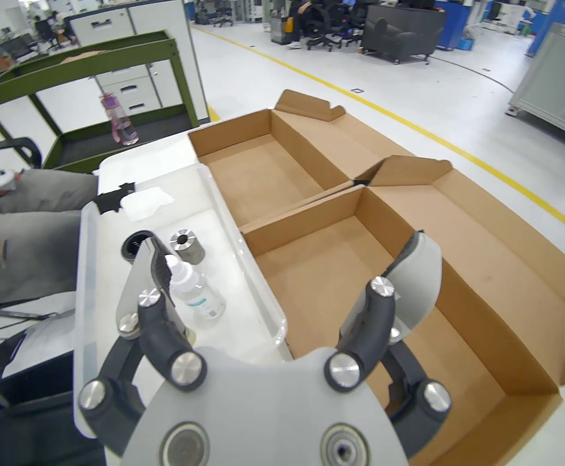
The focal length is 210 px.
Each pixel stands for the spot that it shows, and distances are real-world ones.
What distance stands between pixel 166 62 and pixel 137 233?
5.877 feet

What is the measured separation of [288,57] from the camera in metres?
3.080

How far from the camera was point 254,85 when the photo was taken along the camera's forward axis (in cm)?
240.1

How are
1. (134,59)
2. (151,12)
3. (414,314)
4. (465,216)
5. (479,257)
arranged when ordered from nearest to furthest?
(414,314) < (479,257) < (465,216) < (134,59) < (151,12)

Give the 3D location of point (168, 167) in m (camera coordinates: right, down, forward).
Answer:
(-0.264, -0.142, 0.518)

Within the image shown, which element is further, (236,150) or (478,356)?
(236,150)

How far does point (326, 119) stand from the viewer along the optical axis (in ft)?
2.005

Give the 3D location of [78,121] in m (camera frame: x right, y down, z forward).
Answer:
(-2.049, -1.088, 2.073)

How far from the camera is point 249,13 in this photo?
475.1 cm

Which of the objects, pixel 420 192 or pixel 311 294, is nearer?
pixel 311 294

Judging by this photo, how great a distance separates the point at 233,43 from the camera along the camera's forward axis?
12.590ft

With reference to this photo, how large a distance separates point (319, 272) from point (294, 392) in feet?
0.924

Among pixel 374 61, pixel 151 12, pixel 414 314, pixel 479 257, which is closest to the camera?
pixel 414 314

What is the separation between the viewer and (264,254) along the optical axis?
0.351 m

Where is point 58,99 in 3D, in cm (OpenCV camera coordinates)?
(-287.7, -168.0, 255.8)

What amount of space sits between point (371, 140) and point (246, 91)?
2232mm

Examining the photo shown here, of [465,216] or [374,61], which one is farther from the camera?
[374,61]

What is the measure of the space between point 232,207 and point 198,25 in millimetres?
7020

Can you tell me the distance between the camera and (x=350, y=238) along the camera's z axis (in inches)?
14.13

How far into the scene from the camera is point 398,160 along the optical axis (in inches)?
13.28

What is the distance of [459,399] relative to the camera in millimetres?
217

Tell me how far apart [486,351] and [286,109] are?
23.33 inches

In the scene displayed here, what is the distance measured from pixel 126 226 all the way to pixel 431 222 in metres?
0.505
